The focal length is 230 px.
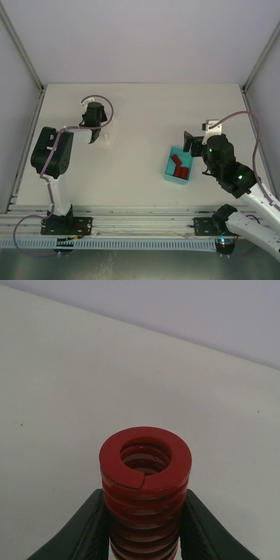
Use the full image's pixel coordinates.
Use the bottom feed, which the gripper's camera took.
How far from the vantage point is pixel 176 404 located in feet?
0.781

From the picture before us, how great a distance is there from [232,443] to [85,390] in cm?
15.3

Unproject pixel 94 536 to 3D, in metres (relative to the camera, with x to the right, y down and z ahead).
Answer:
(-0.012, 0.032, 0.062)

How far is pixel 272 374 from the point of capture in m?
0.298

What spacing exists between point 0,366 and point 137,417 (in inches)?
5.80

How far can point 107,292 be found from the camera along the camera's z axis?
11.75 inches

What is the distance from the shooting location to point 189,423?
226mm

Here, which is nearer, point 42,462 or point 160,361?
point 42,462

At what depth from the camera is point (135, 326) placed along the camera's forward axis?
0.308m

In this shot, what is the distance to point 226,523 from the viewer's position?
0.173 m

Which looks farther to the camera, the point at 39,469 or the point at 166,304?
the point at 166,304

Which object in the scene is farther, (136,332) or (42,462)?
(136,332)

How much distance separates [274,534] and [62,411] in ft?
0.669

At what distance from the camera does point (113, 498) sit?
0.074m

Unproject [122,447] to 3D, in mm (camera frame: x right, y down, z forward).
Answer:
(-6, 10, 84)

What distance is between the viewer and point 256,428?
23.7 cm

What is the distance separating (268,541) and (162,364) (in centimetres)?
20.2
